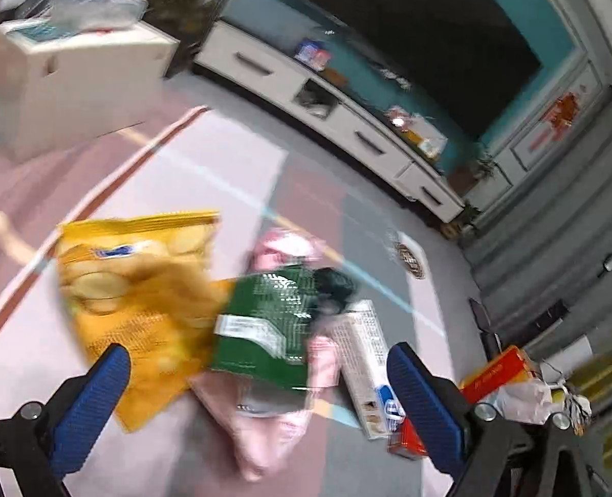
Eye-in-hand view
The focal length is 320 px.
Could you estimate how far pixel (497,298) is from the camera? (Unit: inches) 86.2
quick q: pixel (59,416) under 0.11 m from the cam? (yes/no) Yes
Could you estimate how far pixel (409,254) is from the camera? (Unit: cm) 59.7
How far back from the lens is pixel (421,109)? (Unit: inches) 77.1
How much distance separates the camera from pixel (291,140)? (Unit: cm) 171.1
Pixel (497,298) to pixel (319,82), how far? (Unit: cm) 206.4
